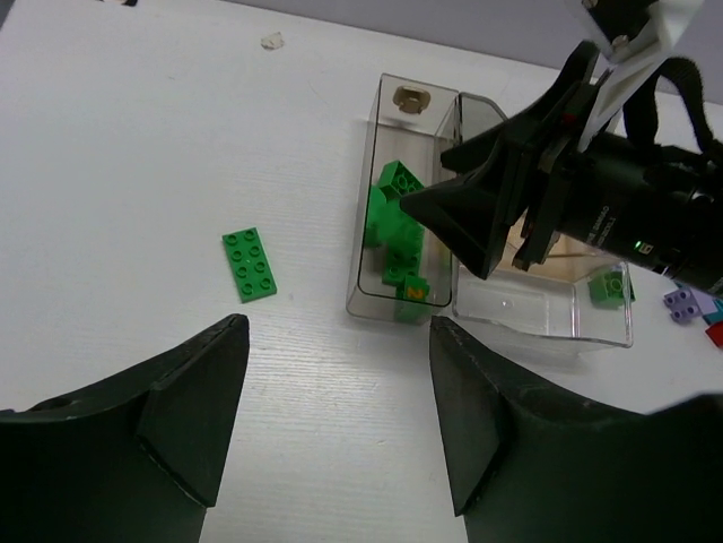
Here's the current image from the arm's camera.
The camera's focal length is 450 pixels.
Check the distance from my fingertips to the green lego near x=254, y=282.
approx. 0.251 m
